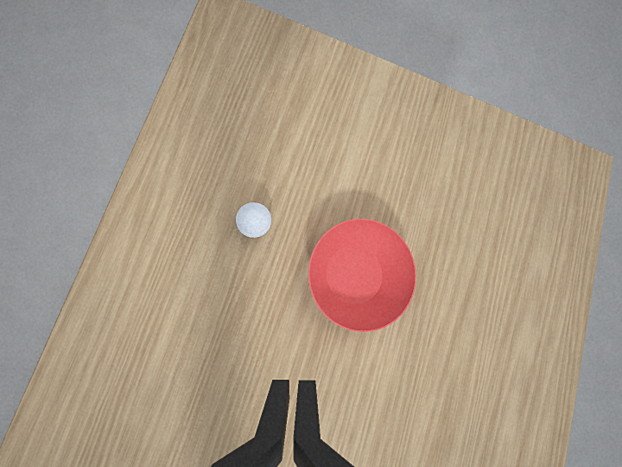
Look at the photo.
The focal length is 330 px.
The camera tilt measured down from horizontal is 78°.
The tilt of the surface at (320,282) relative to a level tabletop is 47°.
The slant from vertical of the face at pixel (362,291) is 90°.
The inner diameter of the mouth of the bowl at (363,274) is 12 cm.
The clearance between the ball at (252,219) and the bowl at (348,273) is 6 cm.
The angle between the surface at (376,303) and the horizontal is 46°.
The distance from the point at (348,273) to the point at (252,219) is 13 cm.
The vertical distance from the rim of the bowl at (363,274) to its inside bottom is 3 cm.
